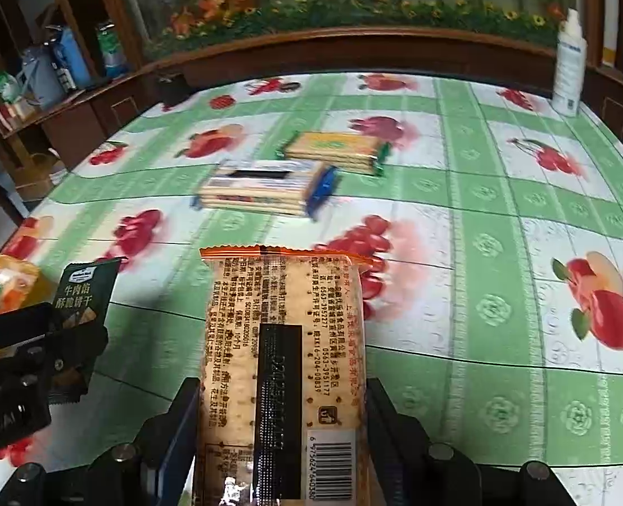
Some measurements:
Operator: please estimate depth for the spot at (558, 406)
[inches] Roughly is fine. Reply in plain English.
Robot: Roughly 5 inches from the viewpoint.
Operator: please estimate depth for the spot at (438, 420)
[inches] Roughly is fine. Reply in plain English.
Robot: Roughly 6 inches from the viewpoint.
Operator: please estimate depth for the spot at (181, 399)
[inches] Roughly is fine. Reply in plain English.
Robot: Roughly 4 inches from the viewpoint.
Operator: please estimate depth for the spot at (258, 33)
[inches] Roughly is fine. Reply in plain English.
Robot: Roughly 42 inches from the viewpoint.
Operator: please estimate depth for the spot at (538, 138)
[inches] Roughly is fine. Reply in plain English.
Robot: Roughly 13 inches from the viewpoint.
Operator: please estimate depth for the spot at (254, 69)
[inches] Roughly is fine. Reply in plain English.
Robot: Roughly 45 inches from the viewpoint.
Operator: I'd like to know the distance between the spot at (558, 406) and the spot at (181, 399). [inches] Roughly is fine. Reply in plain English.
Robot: Roughly 7 inches in a straight line.
